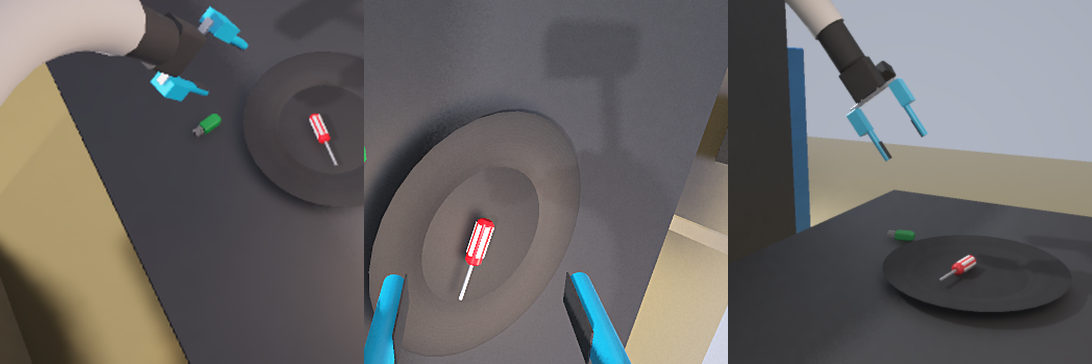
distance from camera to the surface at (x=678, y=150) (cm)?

66.3 cm

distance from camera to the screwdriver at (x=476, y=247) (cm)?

36.5 cm

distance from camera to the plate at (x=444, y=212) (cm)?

33.8 cm

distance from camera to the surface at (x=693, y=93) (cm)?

62.8 cm

